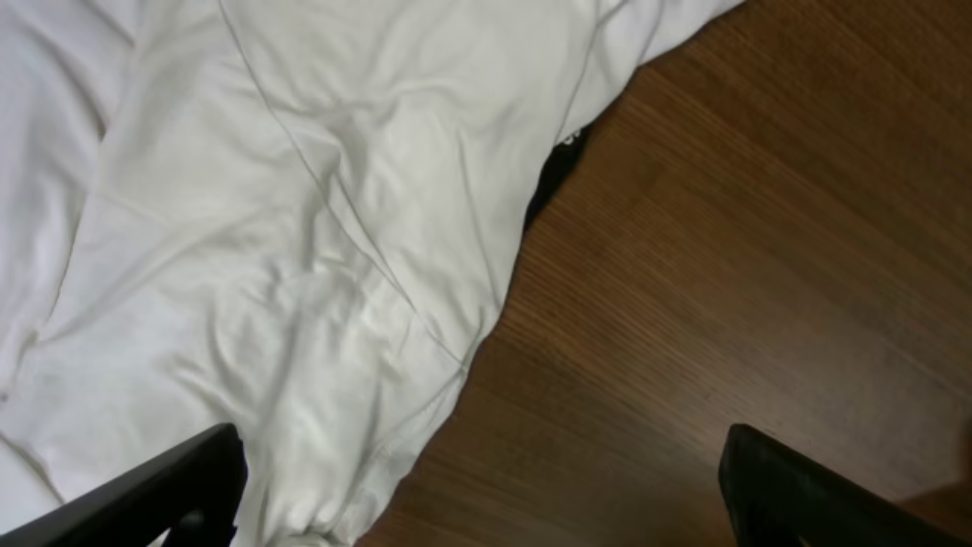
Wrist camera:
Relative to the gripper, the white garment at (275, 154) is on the left.
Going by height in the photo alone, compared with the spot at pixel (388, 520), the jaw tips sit higher.
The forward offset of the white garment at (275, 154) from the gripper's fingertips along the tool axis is 4 inches.
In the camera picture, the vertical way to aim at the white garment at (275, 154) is up.
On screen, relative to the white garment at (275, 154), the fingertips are lower.
